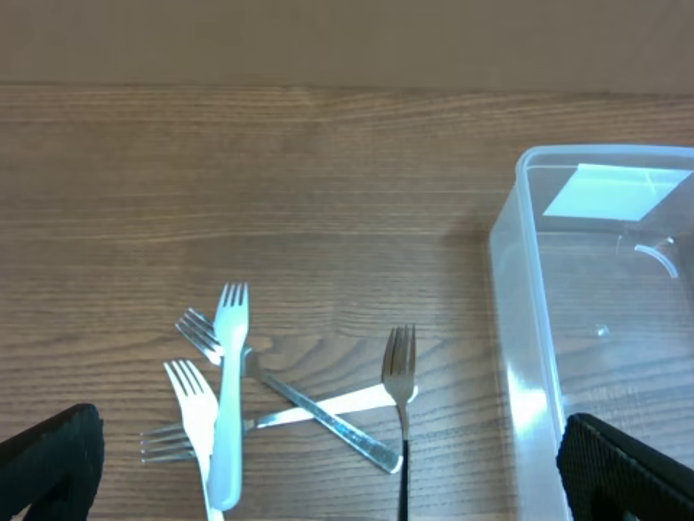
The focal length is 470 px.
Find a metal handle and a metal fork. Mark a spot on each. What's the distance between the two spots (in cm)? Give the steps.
Metal handle: at (385, 458), depth ~ 32.5 cm
Metal fork: at (398, 369), depth ~ 35.1 cm
Difference in the image plane ~ 5.7 cm
Depth difference = 35.1 - 32.5 = 2.6 cm
Total distance = sqrt(difference in the image plane**2 + depth difference**2) = sqrt(5.7**2 + 2.6**2) = 6.3 cm
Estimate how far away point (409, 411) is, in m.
0.34
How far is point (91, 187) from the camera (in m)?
0.41
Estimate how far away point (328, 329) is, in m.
0.36
